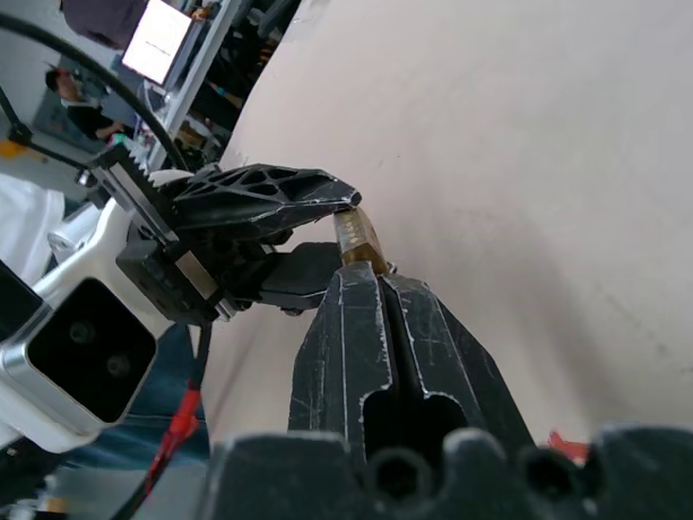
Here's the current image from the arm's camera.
how far is pixel (302, 410) from pixel (418, 314) in real life
Give it in centimetres.
Answer: 2.4
closer to camera: pixel (607, 253) or pixel (418, 314)?
Answer: pixel (418, 314)
What's the distance to pixel (579, 416) from the camera position? Give it in centimetres.
Answer: 12.2
i need the depth for pixel (537, 88)
Give it in centimetres.
Answer: 17.8
Which is closer: pixel (637, 261), pixel (452, 289)?
Answer: pixel (637, 261)
How far is it from pixel (607, 253) over to pixel (579, 416)? Give it in centimetres.
Answer: 4.8
Pixel (302, 410) is less than 13 cm from camera, true? (yes/no)
Answer: Yes.
